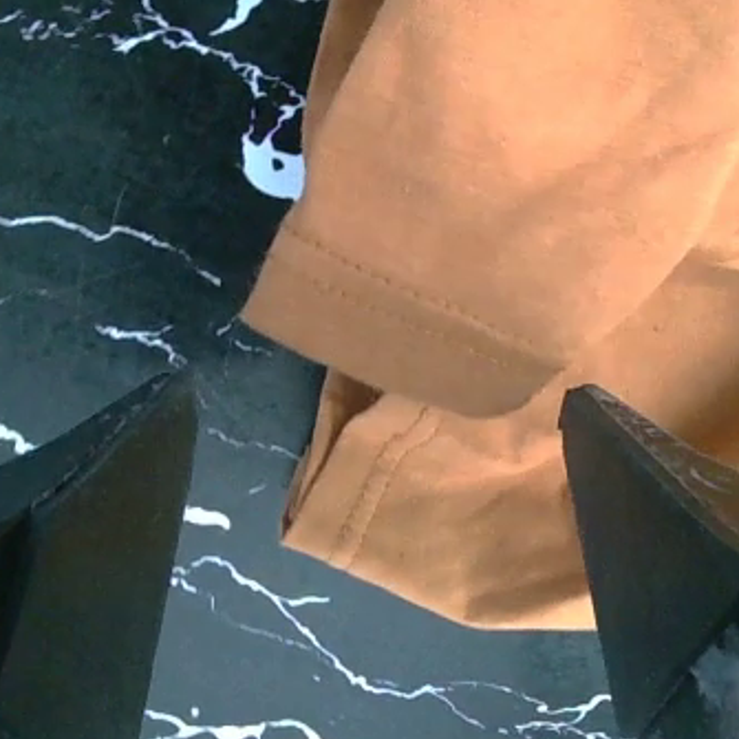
How far away along the pointing direction is the brown fabric at pixel (695,120) from the gripper fingertips (cm)?
Answer: 2.1 cm
Q: lateral offset of the brown fabric at pixel (695,120) from the end effector's fingertips. Use cm.
Answer: 4.7 cm right
